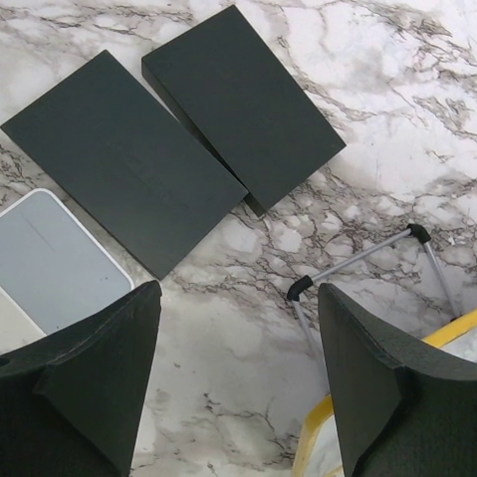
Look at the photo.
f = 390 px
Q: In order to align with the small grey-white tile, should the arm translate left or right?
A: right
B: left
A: B: left
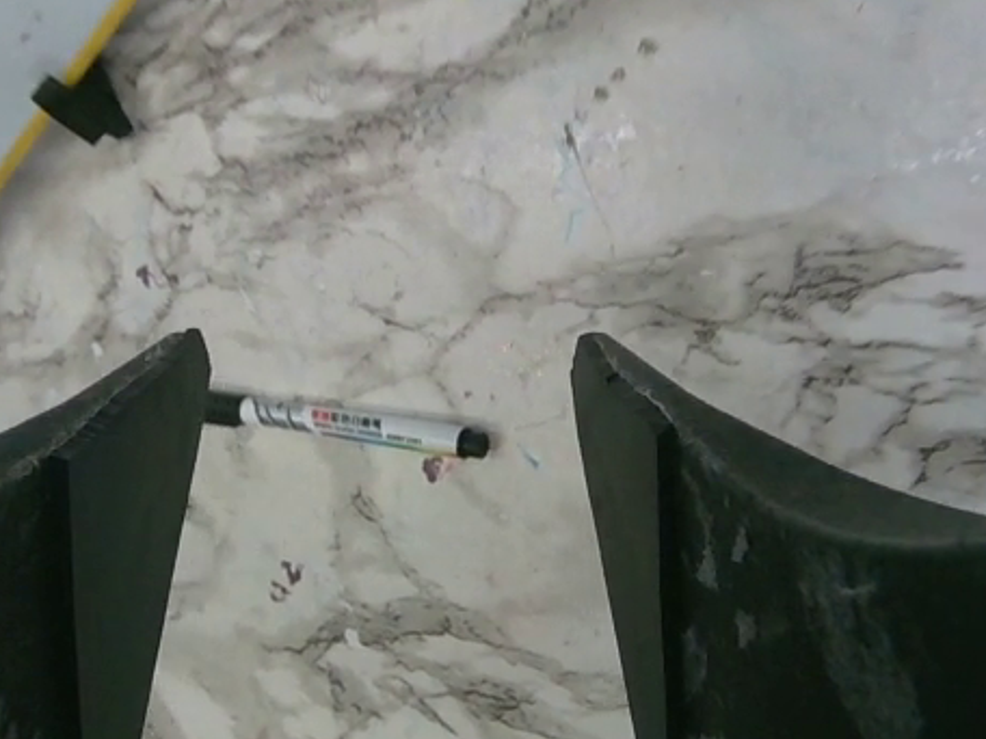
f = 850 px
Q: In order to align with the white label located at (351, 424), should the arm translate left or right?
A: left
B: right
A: A: left
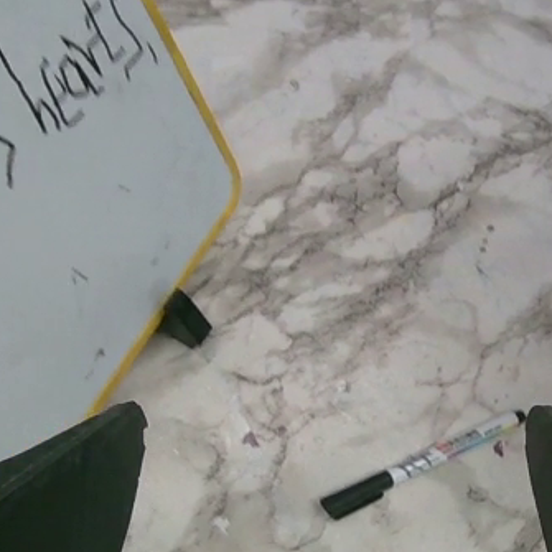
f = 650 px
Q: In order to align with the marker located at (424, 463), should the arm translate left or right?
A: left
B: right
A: B: right
